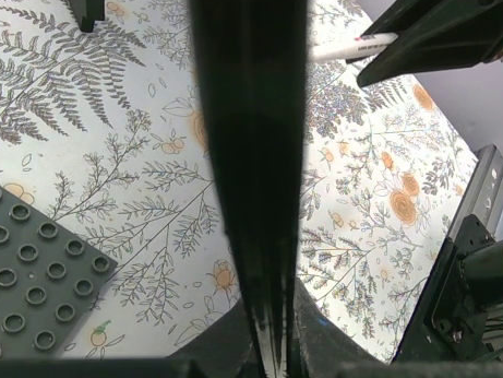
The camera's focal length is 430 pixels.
Q1. What forward distance along the approach axis separates the fingertips from the white marker?
A1. Looking down the gripper's axis, the fingertips are behind the white marker by 14.5 cm.

Q2. Looking at the image, is the white marker situated on the gripper's left or right?
A2. To bring the tool in line with the white marker, nudge it right.

